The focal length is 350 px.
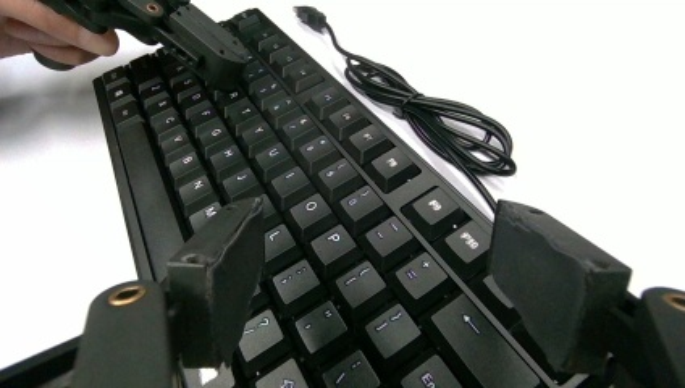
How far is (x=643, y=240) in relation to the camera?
0.138 m

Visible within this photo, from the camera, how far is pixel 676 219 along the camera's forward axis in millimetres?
142

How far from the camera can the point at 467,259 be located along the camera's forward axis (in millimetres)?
121

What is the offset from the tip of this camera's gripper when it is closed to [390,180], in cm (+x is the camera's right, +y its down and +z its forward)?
(1.1, -1.2, 3.5)

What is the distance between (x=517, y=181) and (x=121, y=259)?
189mm

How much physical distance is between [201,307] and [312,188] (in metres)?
0.094

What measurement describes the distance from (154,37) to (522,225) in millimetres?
193

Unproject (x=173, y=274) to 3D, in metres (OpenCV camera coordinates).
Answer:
(-0.030, 0.014, 0.063)

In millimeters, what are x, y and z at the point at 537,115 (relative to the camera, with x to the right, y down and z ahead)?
(105, -42, 189)

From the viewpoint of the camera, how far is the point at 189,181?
0.543 ft

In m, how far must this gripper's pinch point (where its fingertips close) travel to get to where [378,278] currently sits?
0.026

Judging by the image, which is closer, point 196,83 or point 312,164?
point 312,164

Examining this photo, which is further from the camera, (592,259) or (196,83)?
(196,83)

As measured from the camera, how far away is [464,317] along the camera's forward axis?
0.364 feet

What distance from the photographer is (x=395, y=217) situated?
13.7 cm

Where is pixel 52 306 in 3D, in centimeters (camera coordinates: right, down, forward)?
(-12.7, 4.9, 15.3)

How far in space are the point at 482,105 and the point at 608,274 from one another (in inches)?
6.09

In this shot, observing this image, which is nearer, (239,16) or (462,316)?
(462,316)

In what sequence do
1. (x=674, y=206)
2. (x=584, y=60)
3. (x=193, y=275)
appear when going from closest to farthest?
(x=193, y=275) < (x=674, y=206) < (x=584, y=60)

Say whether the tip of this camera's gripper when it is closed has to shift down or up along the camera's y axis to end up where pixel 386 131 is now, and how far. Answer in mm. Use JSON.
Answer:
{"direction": "up", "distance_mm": 36}

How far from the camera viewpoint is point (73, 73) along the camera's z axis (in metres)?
0.275

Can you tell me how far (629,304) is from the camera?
6.3 centimetres

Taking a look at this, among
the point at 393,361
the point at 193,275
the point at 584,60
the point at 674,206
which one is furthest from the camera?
the point at 584,60

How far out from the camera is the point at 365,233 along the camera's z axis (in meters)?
0.134

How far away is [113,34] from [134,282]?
0.187 metres

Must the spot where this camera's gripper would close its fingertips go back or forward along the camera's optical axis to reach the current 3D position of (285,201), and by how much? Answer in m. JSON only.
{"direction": "forward", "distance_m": 0.038}

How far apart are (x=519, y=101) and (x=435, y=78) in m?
0.051
